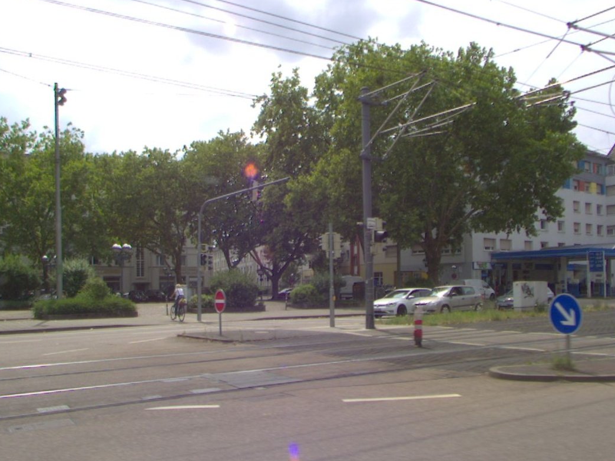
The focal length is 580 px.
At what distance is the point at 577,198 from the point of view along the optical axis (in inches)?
3207

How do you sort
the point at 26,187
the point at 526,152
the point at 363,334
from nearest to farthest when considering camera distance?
the point at 363,334 → the point at 526,152 → the point at 26,187

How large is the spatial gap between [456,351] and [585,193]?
78896 mm

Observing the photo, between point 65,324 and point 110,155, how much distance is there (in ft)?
121

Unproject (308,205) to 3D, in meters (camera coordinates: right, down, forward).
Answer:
(0.03, -1.78, 44.96)

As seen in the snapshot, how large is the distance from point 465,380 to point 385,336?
7.84m

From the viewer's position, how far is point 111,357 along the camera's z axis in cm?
1165

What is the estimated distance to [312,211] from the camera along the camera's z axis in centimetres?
5213

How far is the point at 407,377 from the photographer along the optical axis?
8.76 metres

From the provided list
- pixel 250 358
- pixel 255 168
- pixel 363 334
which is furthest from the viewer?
pixel 255 168

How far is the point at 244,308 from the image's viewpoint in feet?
112

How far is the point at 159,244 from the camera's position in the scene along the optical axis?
72.5 m

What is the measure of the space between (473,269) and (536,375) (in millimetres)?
60045

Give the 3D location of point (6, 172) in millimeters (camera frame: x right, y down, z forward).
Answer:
(-27978, -5206, 52211)

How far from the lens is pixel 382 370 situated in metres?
9.79

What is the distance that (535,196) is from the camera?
144 feet

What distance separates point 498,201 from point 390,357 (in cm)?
3741

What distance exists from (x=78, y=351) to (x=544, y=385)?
9834 millimetres

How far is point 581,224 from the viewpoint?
8185 cm

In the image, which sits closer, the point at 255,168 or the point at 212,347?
the point at 212,347

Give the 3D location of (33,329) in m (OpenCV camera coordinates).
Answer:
(-10.97, 3.77, 22.16)

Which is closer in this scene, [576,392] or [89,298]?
[576,392]
